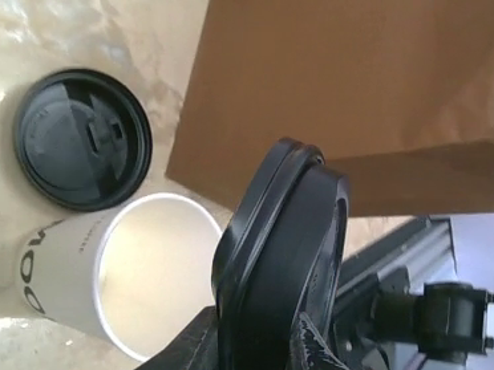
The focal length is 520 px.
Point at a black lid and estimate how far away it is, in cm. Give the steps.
Pixel: (84, 143)
Edges: (15, 139), (152, 139)
Span in the image = 152 − 15 = 137 px
Physical span ≈ 8.8 cm
Distance = focal length × physical span ÷ span in the image = 520 × 8.8 ÷ 137 = 33.4 cm
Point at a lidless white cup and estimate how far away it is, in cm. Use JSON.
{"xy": [120, 275], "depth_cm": 36.2}
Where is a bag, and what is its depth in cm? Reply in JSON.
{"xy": [368, 36], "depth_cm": 32.2}
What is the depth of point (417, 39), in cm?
29.7
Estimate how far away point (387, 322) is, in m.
0.62
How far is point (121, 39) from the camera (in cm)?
37.6
